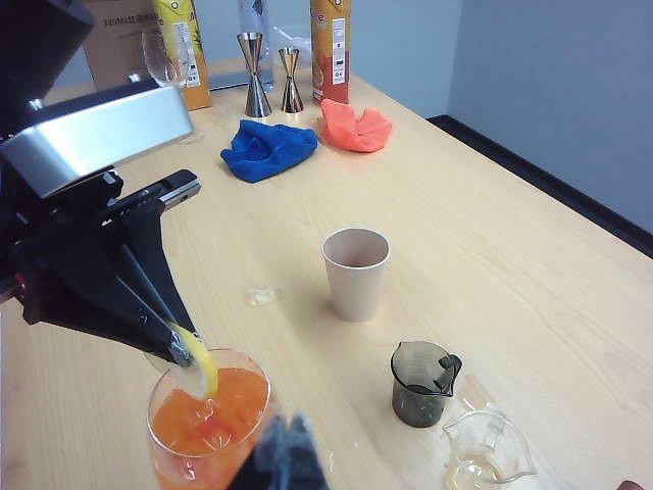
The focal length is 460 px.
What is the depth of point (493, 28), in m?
2.262
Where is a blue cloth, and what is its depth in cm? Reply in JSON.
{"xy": [263, 150], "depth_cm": 85.0}
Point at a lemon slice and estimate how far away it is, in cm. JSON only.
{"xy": [198, 378], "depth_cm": 24.8}
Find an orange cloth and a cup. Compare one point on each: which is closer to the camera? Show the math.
Orange cloth: pixel (365, 133), depth ≈ 90.4 cm
Cup: pixel (354, 252), depth ≈ 55.1 cm
Comparison: 55.1 < 90.4
Answer: cup
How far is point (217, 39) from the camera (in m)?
1.946
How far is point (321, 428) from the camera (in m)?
0.446
